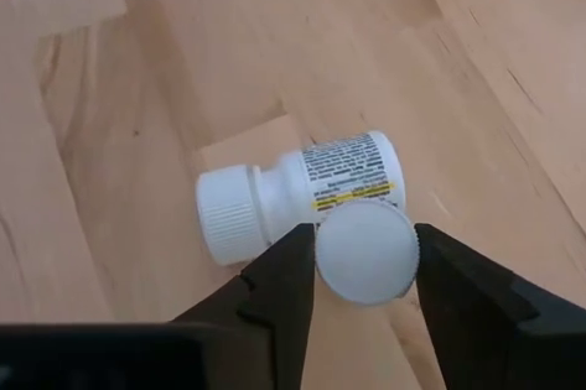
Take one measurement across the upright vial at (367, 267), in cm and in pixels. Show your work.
Real size ≈ 2.5 cm
Endpoints: (367, 199), (367, 305)
Size in pixels = 305 - 199 = 106 px
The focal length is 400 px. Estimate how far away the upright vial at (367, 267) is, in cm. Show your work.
Distance from the camera = focal length · real size / size in pixels = 400 · 2.5 / 106 = 9.4 cm
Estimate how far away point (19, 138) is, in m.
0.16
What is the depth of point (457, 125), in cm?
17.9
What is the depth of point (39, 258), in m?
0.15
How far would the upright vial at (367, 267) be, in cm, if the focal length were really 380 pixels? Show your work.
Distance from the camera = focal length · real size / size in pixels = 380 · 2.5 / 106 = 9.0 cm
